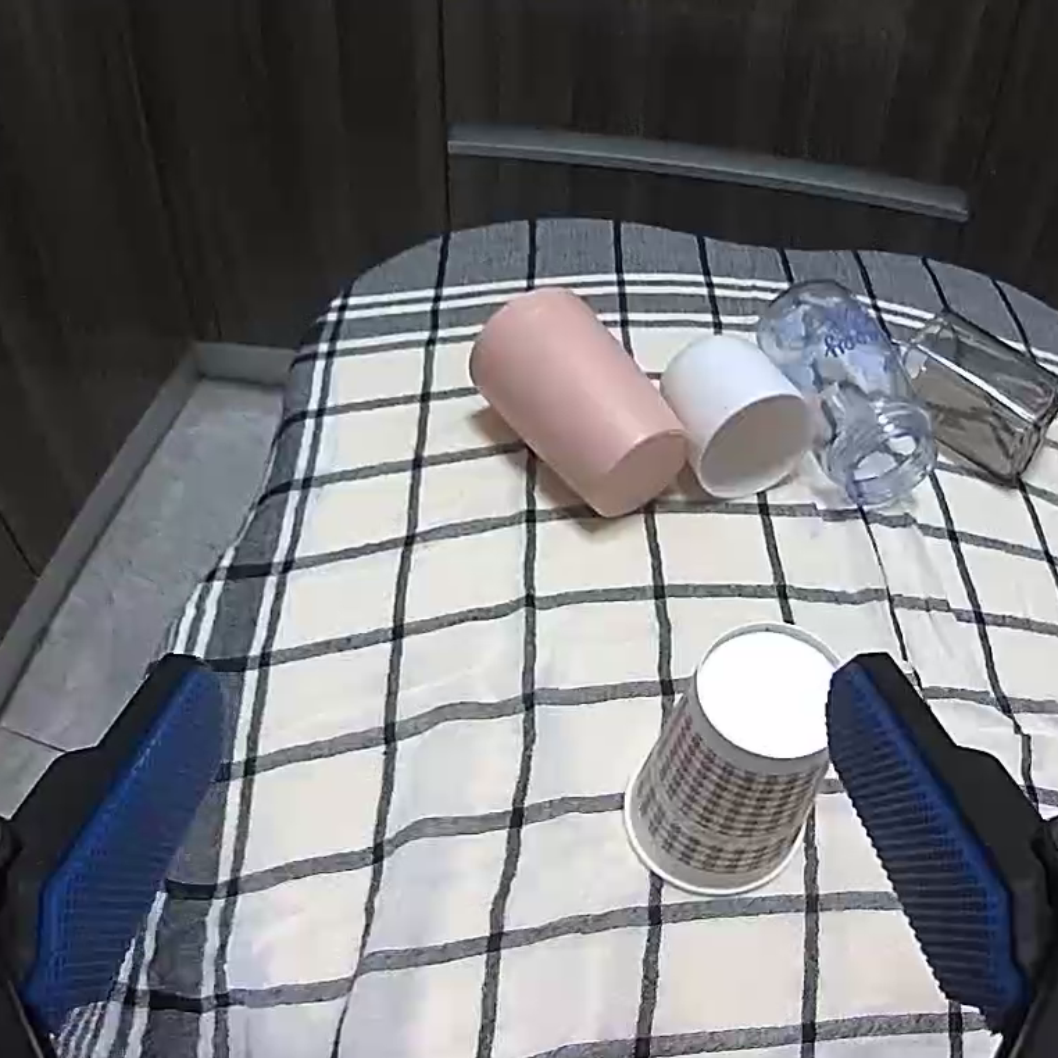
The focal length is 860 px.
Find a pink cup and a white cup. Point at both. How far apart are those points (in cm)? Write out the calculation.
Pink cup: at (578, 403), depth ≈ 39.8 cm
White cup: at (737, 417), depth ≈ 39.3 cm
Difference in the image plane ≈ 7.5 cm
Depth difference = 39.8 - 39.3 = 0.5 cm
Total distance = sqrt(difference in the image plane^2 + depth difference^2) = sqrt(7.5^2 + 0.5^2) = 7.5 cm
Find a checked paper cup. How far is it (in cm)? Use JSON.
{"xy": [731, 764], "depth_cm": 23.6}
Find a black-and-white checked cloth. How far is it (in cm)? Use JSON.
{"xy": [536, 604], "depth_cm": 37.8}
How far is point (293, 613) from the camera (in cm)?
37.0
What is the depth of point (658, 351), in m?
0.518
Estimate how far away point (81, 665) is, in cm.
86.0
